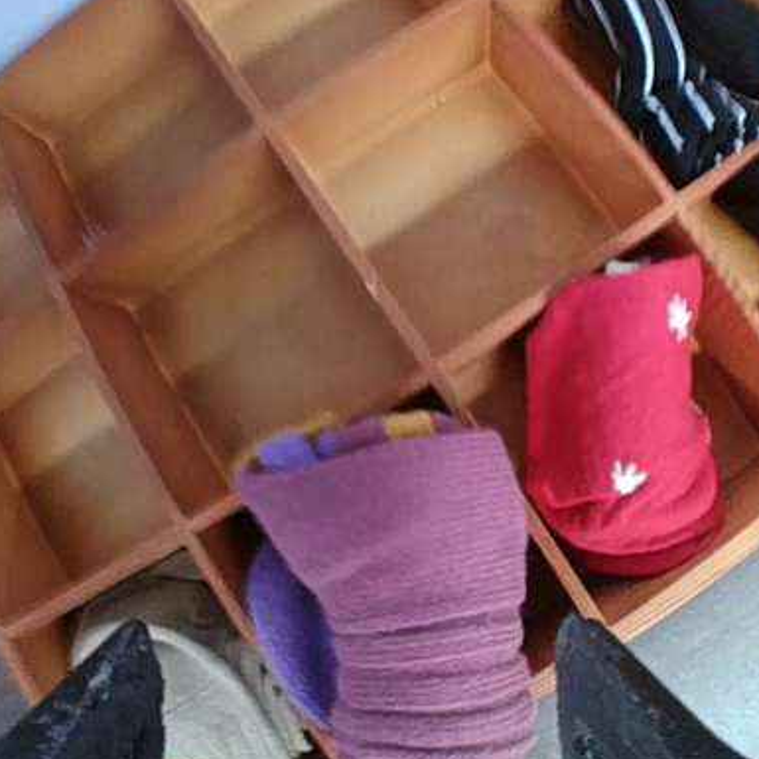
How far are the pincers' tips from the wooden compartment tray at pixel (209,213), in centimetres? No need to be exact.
I estimate 15cm.
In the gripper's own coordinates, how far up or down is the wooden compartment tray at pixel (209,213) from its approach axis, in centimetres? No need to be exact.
Shift 3cm up.
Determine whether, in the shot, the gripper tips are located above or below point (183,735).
The gripper tips appear above point (183,735) in the shot.
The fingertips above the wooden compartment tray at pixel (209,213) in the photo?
No.
